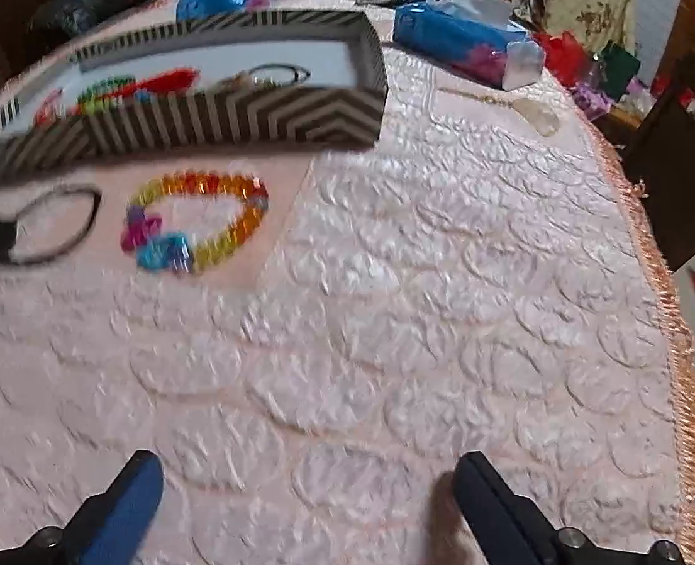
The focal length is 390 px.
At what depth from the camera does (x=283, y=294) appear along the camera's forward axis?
14.7cm

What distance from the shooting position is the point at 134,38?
321mm

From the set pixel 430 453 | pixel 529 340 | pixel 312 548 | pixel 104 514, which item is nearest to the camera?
pixel 104 514

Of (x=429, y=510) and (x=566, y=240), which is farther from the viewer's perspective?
(x=566, y=240)

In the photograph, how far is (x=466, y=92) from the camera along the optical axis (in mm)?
290

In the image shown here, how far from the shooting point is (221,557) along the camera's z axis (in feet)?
0.287

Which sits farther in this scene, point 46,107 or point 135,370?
point 46,107

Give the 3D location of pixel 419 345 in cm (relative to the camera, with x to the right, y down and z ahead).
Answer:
(2.6, 2.2, 13.8)

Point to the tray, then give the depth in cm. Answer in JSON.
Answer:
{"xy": [183, 116], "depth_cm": 19.5}

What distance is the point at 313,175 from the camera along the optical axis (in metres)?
0.195

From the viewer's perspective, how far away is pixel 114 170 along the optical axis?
199mm

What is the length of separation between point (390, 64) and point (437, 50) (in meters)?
0.060

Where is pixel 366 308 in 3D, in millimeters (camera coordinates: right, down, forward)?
(7, 10, 146)

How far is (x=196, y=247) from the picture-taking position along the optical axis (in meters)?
0.160

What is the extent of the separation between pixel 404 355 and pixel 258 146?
0.482 ft

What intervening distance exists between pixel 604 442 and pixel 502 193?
0.137 meters

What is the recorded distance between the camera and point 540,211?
197mm

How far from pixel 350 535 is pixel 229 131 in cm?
21.0
